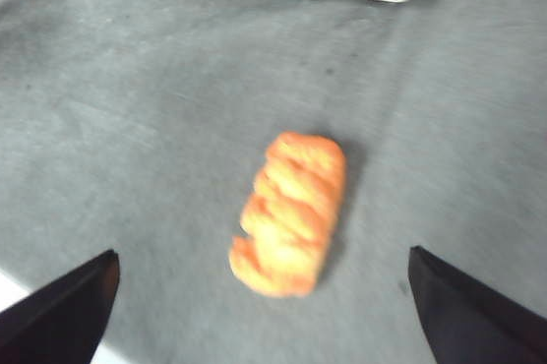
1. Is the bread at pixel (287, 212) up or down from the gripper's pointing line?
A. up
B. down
B.
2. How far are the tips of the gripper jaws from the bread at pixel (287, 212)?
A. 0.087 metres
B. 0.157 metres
B.
